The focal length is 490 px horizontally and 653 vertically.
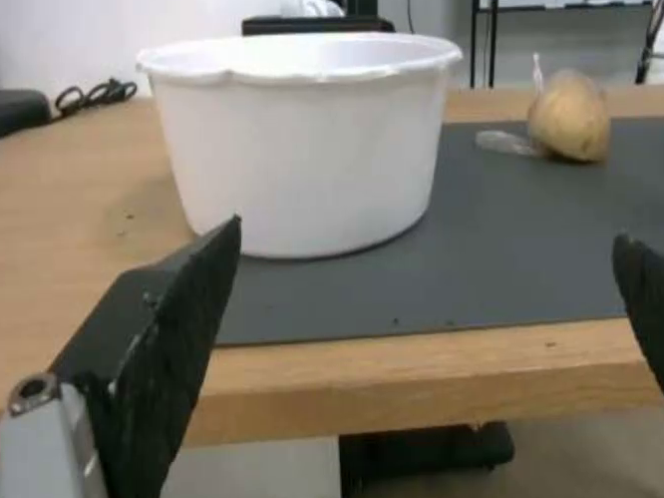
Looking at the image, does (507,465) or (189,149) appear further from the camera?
(507,465)

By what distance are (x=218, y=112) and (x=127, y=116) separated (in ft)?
1.668

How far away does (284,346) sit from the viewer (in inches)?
9.52

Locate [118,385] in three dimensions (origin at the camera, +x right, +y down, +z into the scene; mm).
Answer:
(-32, 15, 77)

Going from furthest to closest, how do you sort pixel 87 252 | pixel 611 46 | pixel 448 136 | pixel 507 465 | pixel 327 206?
pixel 611 46
pixel 507 465
pixel 448 136
pixel 87 252
pixel 327 206

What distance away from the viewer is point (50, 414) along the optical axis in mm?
69

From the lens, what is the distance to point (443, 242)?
12.66 inches

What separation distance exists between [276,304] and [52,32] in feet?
2.454

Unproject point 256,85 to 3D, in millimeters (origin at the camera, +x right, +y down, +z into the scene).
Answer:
(-39, -65, 261)

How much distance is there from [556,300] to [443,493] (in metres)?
1.026

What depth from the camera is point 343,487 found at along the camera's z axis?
44.77 inches

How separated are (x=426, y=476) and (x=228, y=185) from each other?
42.53 inches

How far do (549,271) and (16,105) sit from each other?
2.206 feet

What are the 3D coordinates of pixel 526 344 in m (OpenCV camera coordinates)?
(0.096, 0.035, 0.228)

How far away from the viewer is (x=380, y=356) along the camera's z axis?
231 mm

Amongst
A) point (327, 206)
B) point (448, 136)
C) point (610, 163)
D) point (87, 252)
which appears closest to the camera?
point (327, 206)

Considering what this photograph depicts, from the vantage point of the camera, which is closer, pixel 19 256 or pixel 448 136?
pixel 19 256

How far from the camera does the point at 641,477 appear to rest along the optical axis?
1.153 meters

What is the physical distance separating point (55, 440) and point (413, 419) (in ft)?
0.583

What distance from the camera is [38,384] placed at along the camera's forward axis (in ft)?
0.249

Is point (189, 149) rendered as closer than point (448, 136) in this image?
Yes

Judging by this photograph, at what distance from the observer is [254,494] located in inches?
43.85

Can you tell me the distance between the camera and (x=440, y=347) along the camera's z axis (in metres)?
0.232
